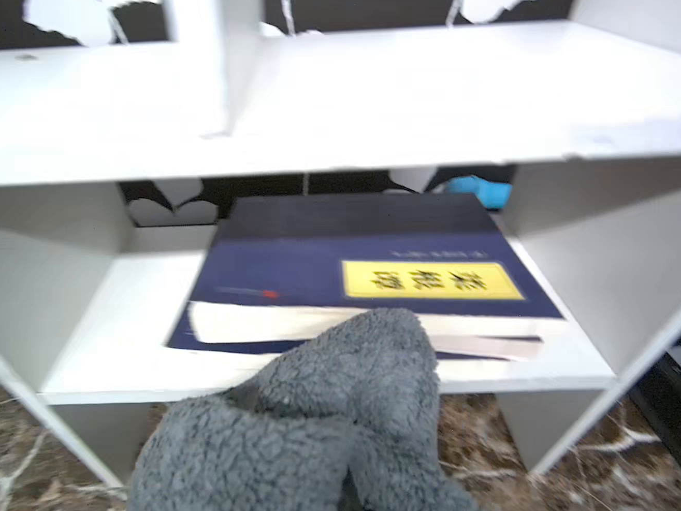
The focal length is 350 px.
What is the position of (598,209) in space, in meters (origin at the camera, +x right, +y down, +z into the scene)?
(0.141, -0.023, 0.207)

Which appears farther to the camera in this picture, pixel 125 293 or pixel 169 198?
pixel 169 198

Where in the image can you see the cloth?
(301,428)

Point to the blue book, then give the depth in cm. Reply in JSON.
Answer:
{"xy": [352, 257], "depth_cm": 21.1}

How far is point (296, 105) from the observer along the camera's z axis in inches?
4.87

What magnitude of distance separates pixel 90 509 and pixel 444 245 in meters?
0.309

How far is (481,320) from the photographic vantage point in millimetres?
179

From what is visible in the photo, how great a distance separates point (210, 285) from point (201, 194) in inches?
14.97

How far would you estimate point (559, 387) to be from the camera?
0.647ft

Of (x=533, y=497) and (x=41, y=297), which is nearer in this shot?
(x=41, y=297)

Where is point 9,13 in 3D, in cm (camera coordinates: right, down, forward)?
(-37.0, -25.2, 36.9)

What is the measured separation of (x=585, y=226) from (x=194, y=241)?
265 millimetres

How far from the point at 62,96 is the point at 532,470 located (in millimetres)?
360

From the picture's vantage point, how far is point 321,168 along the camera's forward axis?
0.109 meters

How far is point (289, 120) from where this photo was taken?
0.113 metres

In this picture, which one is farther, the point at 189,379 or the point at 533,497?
the point at 533,497

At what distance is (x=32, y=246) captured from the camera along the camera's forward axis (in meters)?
0.175

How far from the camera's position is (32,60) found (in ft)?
0.585

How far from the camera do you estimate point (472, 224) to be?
249mm
